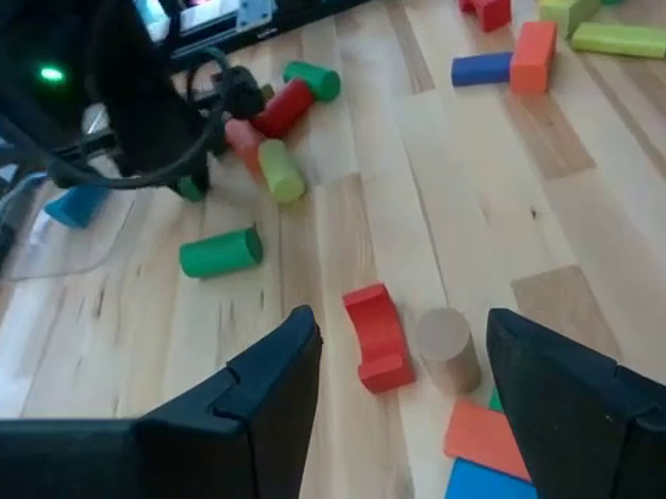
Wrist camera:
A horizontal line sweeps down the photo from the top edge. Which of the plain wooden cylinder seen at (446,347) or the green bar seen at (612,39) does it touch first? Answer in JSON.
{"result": "the green bar"}
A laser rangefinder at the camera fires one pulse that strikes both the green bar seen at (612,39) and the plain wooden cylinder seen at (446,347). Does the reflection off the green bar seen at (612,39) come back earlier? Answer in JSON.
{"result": "no"}
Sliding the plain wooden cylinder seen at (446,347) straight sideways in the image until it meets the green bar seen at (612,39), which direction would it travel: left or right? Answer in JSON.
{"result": "right"}
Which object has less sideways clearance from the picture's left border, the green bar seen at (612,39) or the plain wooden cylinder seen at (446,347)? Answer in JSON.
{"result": "the plain wooden cylinder"}
